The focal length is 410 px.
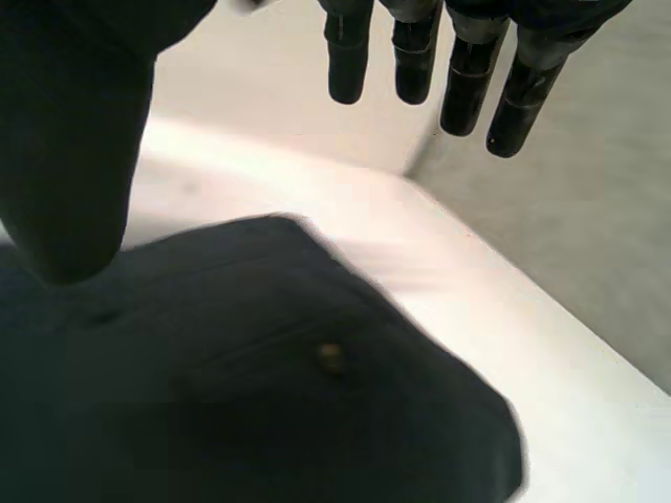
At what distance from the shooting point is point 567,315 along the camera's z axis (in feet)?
2.14

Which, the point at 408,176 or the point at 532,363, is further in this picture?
the point at 408,176

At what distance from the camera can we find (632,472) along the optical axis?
1.211 feet

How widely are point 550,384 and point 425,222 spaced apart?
0.37m

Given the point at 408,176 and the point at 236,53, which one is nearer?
the point at 236,53

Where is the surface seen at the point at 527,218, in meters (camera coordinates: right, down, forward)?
(0.355, -0.054, 0.745)

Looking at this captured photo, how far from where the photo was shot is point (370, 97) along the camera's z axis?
82.1 cm

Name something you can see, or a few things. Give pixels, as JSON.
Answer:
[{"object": "shorts", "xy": [295, 398]}, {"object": "small button", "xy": [330, 359]}]

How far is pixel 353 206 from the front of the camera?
67.6 cm

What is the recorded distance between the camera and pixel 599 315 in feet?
2.09

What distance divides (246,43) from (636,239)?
66.4 centimetres

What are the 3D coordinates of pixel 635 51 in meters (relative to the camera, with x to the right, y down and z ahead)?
(0.464, -0.300, 0.624)

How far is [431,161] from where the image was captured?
0.94m

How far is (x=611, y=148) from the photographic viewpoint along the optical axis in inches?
25.25

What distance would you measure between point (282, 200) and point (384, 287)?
20.3 cm

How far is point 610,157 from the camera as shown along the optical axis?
0.64 m

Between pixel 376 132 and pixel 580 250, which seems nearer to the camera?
pixel 580 250

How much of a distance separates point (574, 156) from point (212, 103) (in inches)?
24.02
